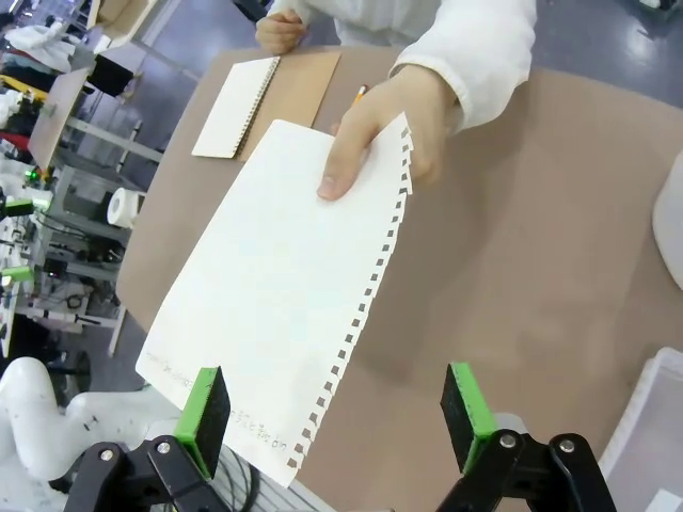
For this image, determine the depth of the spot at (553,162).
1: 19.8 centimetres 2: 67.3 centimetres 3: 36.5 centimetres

3

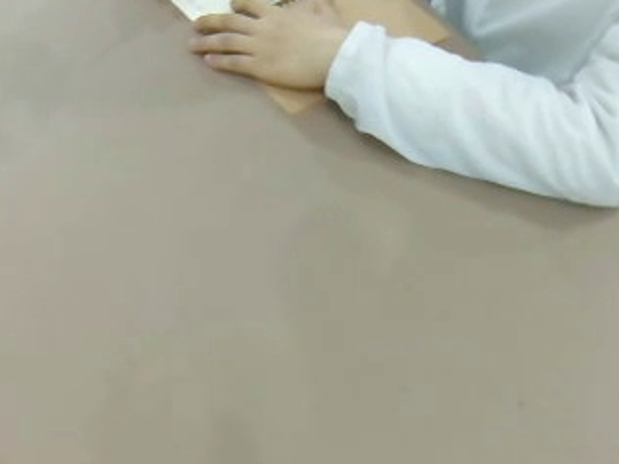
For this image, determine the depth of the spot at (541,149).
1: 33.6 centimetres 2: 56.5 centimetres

2

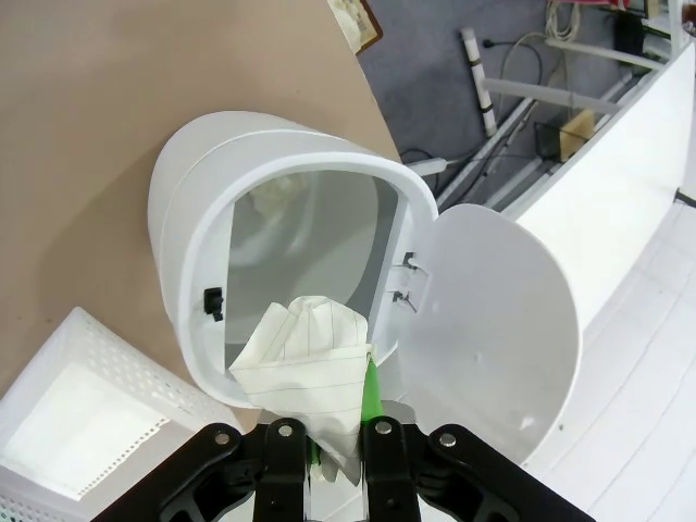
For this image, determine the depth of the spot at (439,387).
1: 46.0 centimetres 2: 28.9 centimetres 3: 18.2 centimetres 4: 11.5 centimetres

3

